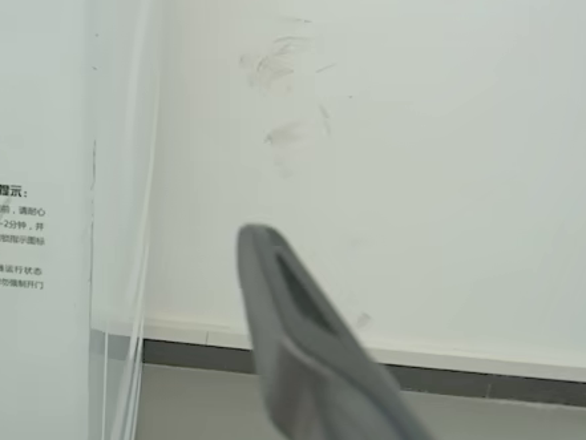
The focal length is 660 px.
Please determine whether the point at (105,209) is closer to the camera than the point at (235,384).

yes

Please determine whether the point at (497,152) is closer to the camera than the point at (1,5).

no

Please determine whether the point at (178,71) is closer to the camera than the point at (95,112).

no

